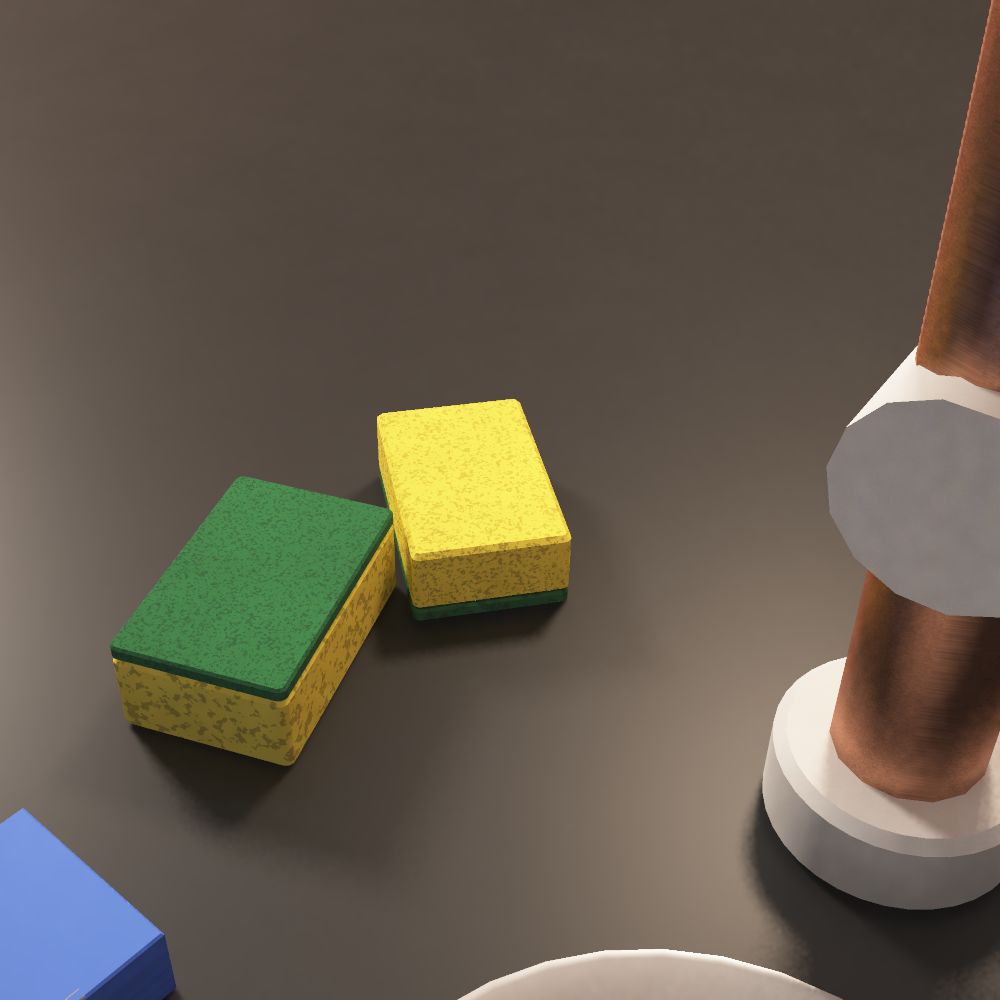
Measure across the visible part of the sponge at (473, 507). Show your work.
True size ≈ 6.5 cm
Endpoints: (393, 518), (555, 496)
Size in the image = √((555 − 393)² + (518 − 496)²) = 163 px
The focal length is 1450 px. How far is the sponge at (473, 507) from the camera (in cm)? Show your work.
Distance from the camera = focal length × true size / size in the image = 1450 × 6.5 / 163 = 57.8 cm
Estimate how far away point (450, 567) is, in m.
0.552
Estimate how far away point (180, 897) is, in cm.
46.7
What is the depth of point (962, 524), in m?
0.376
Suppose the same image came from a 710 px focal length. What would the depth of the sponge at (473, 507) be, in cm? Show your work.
Distance from the camera = focal length × true size / size in the image = 710 × 6.5 / 163 = 28.3 cm
